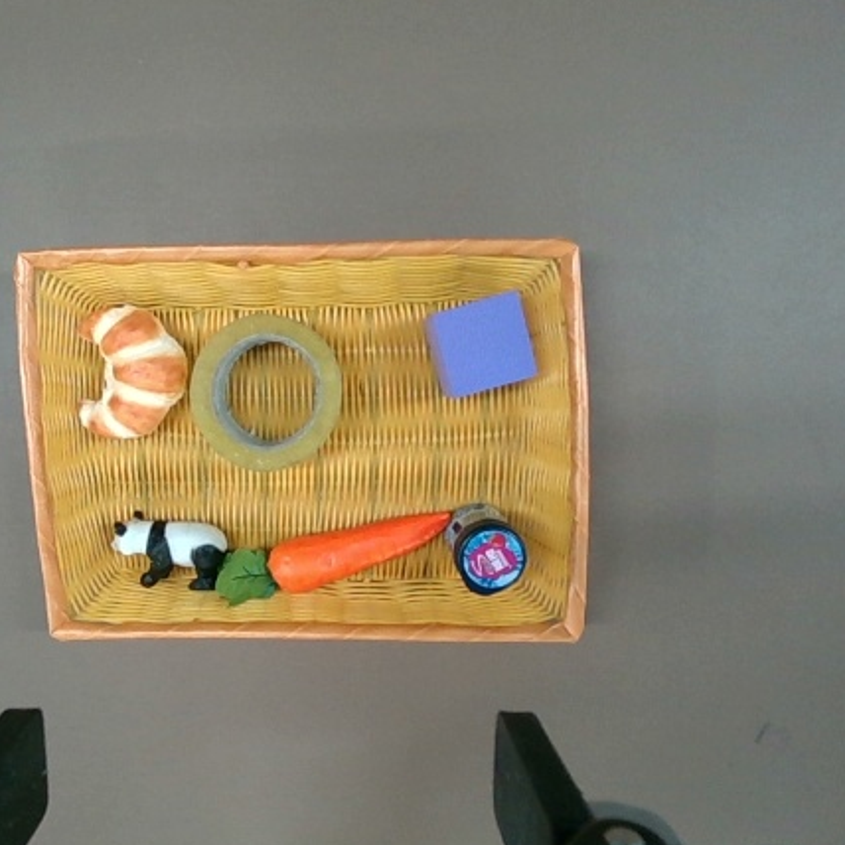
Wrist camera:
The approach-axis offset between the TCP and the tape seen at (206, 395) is 39.6 cm.
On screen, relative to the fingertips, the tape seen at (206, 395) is higher.
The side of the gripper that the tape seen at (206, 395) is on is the left.
